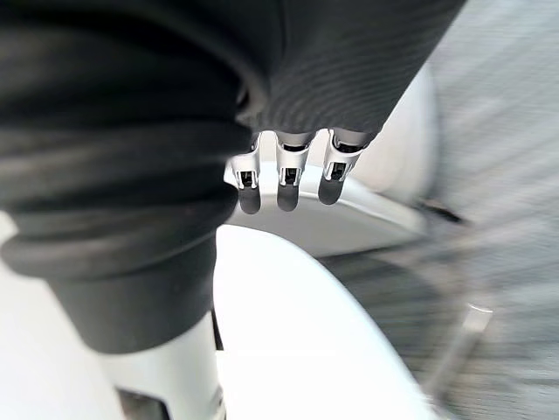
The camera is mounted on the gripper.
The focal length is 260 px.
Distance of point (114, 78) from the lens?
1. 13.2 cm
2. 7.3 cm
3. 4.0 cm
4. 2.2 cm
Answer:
3.
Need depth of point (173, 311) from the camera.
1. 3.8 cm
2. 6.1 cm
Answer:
2.
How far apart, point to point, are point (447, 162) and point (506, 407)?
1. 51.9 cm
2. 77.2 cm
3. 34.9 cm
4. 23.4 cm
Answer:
1.
